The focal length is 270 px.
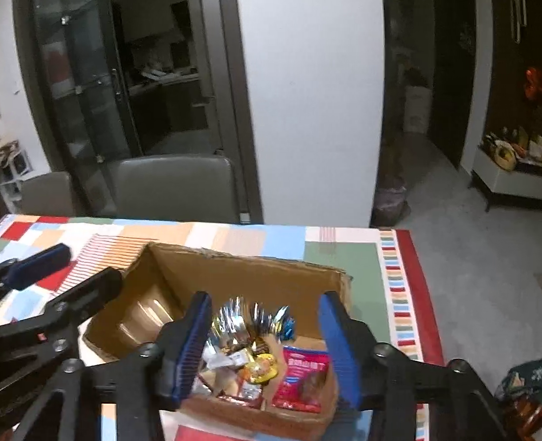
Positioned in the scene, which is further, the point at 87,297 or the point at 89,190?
the point at 89,190

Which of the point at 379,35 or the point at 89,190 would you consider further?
the point at 89,190

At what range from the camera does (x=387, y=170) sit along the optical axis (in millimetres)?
1720

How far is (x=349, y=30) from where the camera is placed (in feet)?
2.925

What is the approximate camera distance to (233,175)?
0.615 meters

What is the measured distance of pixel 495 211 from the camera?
64.94 inches

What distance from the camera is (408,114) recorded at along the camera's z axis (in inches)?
112.52

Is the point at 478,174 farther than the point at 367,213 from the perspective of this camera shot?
Yes

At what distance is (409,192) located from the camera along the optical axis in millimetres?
1939

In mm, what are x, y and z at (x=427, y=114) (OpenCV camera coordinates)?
(1907, -1291, 2767)

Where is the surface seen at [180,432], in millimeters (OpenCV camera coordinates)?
(-111, 261, 250)

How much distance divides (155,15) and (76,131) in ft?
7.470

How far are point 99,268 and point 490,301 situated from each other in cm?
168.7

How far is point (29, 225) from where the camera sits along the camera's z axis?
67.3cm

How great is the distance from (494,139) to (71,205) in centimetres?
257.0

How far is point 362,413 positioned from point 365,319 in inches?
5.68

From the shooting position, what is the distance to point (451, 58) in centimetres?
197.9

